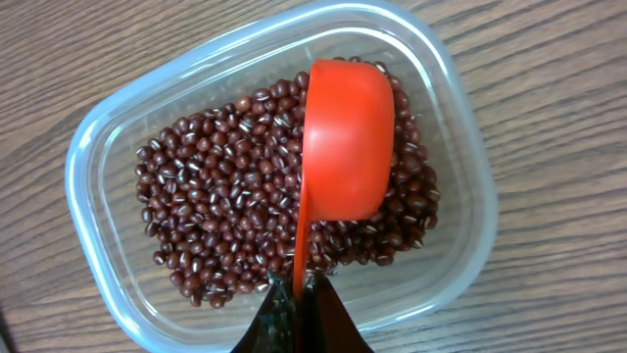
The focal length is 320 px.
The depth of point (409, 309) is 4.4 inches.
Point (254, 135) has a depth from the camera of 5.9 inches.
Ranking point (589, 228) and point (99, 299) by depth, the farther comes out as point (99, 299).
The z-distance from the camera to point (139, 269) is 8.3 inches.
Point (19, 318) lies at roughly 9.4 inches from the camera.
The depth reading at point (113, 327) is 8.8 inches.
